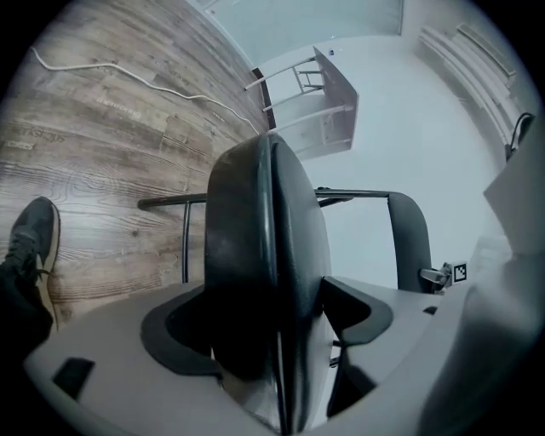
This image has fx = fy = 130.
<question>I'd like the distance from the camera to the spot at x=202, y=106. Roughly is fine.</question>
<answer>50 cm</answer>
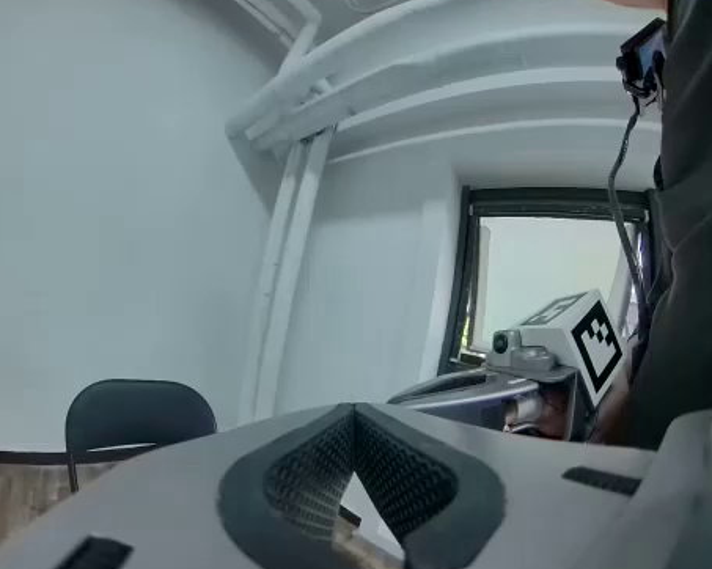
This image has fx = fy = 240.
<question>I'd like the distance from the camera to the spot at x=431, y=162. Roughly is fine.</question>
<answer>111 cm</answer>
